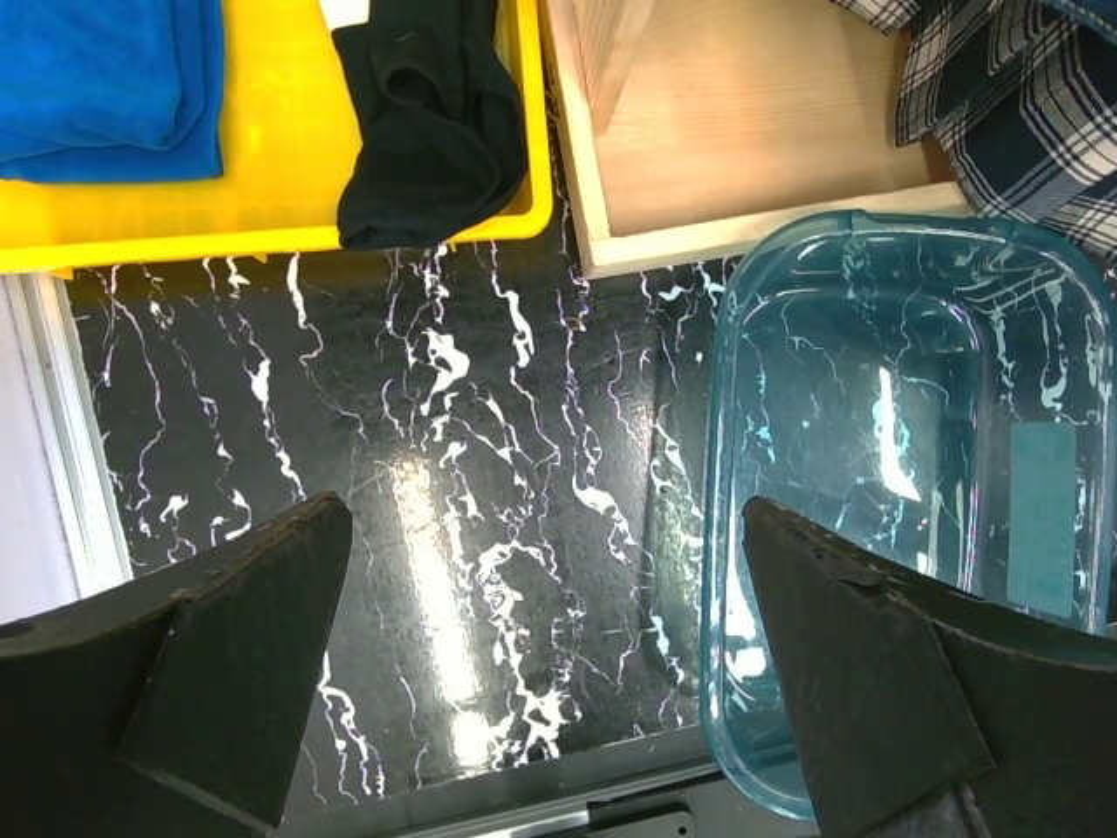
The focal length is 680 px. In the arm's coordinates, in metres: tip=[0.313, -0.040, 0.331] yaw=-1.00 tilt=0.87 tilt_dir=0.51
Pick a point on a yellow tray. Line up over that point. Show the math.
Yellow tray: at (288, 123)
Spot straight below the gripper: (523, 453)
Error right in the image ≈ -0.159 m
Error up in the image ≈ 0.217 m
Image right, in the arm's axes = (cos(yaw), sin(yaw)) = (cos(-1.00), sin(-1.00)) = (0.540, -0.841)
Image up, in the arm's axes = (-sin(yaw), cos(yaw)) = (0.841, 0.540)
Move = error right × image right + error up × image up = -0.159 × (0.540, -0.841) + 0.217 × (0.841, 0.540) = (0.097, 0.251) m
Goal = tip + move = (0.313, -0.040) + (0.097, 0.251) = (0.410, 0.211) m
Distance to move = √(0.097² + 0.251²) = 0.269 m
Already lined up (within 0.02 m)? 0.269 ≥ 0.02, so no
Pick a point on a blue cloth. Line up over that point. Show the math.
Blue cloth: at (192, 157)
Spot straight below the gripper: (523, 453)
Error right in the image ≈ -0.213 m
Error up in the image ≈ 0.185 m
Image right, in the arm's axes = (cos(yaw), sin(yaw)) = (cos(-1.00), sin(-1.00)) = (0.540, -0.841)
Image up, in the arm's axes = (-sin(yaw), cos(yaw)) = (0.841, 0.540)
Move = error right × image right + error up × image up = -0.213 × (0.540, -0.841) + 0.185 × (0.841, 0.540) = (0.041, 0.279) m
Goal = tip + move = (0.313, -0.040) + (0.041, 0.279) = (0.354, 0.239) m
Distance to move = √(0.041² + 0.279²) = 0.282 m
Already lined up (within 0.02 m)? 0.282 ≥ 0.02, so no
